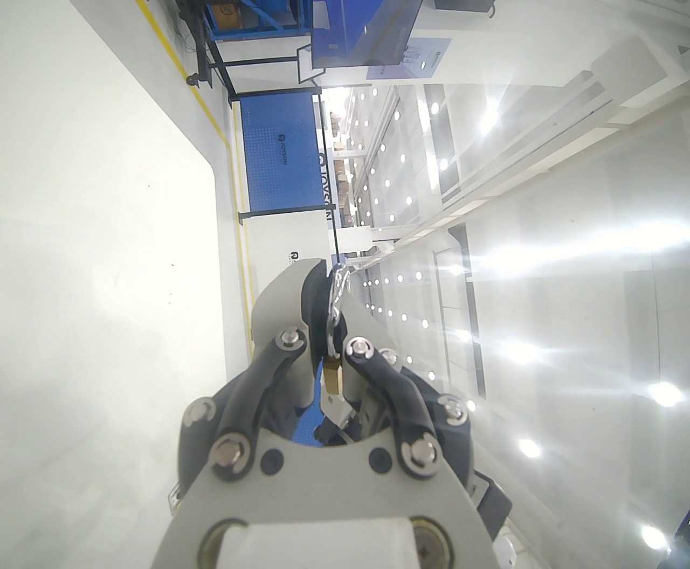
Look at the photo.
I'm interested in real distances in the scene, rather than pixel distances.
What's the straight distance from pixel (201, 240) over to pixel (280, 139)? Roughly 3.14m
Please compute the straight-line distance between pixel (521, 321) and pixel (519, 72). Roughly 3.77m
is pixel (519, 72) behind pixel (521, 321) depth-wise No
Which one is more distant from the lens: pixel (280, 139) or pixel (134, 175)? Pixel (280, 139)
Tell me the distance between the camera and pixel (201, 240). Roughly 0.56m
Please report the distance between the lens and pixel (466, 44). Roughly 2.52m
